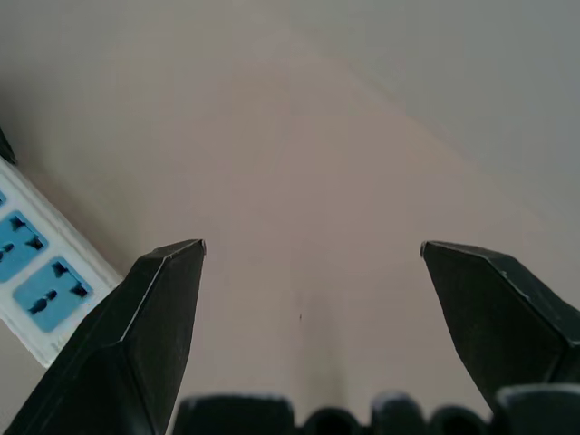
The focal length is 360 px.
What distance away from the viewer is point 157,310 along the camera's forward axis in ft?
0.224

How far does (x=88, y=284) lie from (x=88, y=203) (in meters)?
0.067

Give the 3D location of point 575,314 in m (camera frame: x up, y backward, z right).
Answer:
(-0.017, -0.061, 0.050)

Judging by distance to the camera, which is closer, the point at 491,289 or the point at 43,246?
the point at 491,289

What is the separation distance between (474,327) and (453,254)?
1.8cm

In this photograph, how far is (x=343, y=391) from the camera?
0.222 meters

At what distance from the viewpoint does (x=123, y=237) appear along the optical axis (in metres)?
0.251

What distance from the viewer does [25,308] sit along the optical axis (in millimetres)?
210

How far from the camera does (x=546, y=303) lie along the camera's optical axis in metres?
0.063

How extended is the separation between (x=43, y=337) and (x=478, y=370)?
0.227 meters

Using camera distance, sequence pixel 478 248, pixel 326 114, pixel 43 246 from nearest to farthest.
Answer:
pixel 478 248, pixel 43 246, pixel 326 114

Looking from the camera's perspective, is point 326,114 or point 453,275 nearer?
point 453,275

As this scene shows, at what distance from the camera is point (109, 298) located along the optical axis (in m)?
0.065

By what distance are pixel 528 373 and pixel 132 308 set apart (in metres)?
0.071

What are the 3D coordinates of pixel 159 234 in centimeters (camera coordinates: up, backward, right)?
(-1.2, -25.5, -8.9)

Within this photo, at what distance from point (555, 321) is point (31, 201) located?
0.898ft

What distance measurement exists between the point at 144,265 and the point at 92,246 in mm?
204

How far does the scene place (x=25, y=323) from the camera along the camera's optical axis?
20.7 cm

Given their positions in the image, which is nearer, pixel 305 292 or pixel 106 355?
pixel 106 355

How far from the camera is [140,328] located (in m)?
0.062

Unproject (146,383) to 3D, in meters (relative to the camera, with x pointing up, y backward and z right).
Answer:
(-0.030, -0.063, -0.025)

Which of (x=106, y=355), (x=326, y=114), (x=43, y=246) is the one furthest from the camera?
(x=326, y=114)

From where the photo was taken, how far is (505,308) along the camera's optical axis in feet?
0.221
